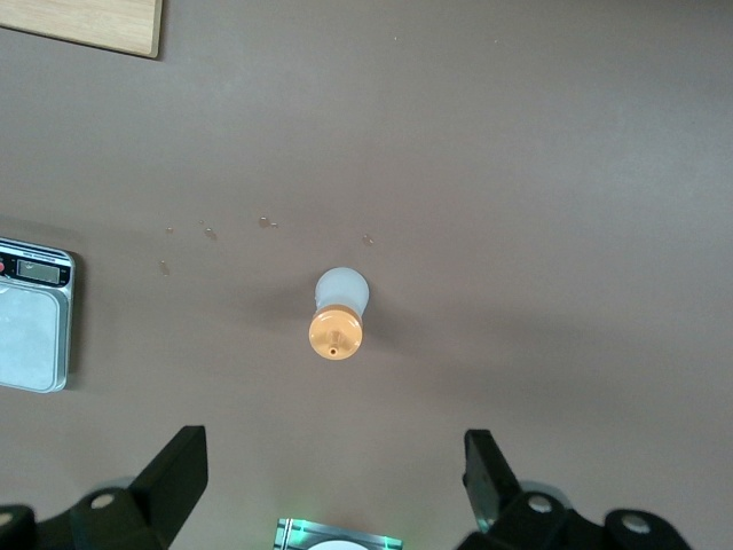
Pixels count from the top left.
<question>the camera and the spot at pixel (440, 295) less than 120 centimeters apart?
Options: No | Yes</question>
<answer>Yes</answer>
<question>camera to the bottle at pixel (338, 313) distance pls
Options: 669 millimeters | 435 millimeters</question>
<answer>435 millimeters</answer>
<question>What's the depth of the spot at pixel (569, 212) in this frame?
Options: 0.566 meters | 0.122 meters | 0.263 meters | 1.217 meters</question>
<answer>0.566 meters</answer>
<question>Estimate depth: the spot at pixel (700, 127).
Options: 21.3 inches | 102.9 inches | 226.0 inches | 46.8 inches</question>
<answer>21.3 inches</answer>
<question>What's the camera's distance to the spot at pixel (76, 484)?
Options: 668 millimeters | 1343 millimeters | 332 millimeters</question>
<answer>668 millimeters</answer>
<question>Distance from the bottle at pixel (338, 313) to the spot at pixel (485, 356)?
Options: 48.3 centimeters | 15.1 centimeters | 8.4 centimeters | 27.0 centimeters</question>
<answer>27.0 centimeters</answer>
